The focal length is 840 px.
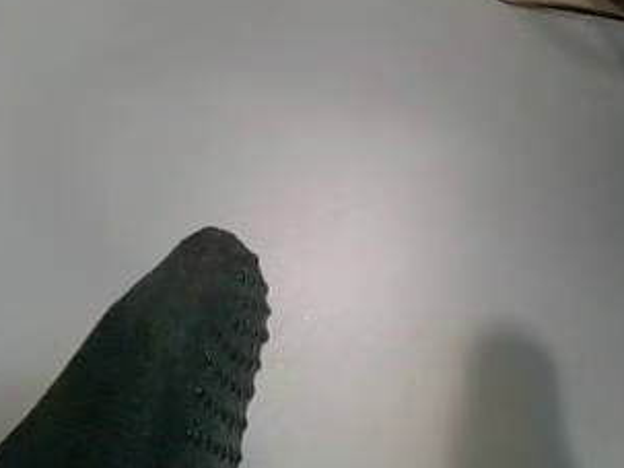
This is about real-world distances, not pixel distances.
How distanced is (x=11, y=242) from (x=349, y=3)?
0.331ft

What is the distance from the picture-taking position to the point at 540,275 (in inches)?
5.87

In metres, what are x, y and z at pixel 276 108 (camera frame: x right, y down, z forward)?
(-0.007, -0.026, 0.175)

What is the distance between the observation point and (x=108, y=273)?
0.468 ft

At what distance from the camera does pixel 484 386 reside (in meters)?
0.133

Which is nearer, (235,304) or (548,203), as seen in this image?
(235,304)

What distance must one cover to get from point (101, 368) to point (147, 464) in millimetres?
11

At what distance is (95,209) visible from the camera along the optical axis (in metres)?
0.152

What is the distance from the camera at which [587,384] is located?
134 mm

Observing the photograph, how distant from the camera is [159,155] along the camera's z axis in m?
0.163

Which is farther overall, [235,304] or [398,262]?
[398,262]

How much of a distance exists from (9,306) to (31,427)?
0.073m

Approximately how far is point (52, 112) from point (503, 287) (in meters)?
0.093

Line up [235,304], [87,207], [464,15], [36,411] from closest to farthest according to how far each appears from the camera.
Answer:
[36,411], [235,304], [87,207], [464,15]

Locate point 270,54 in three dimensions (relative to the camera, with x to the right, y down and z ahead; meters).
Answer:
(-0.009, -0.039, 0.187)

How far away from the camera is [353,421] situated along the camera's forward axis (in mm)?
127

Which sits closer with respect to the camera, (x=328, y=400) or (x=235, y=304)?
(x=235, y=304)

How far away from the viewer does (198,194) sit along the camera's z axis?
157mm

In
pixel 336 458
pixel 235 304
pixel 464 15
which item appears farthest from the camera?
pixel 464 15

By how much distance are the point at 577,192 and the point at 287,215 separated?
5.8 centimetres

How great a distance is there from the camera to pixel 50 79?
17.5cm

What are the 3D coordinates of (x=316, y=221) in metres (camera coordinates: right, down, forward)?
(0.001, -0.002, 0.154)
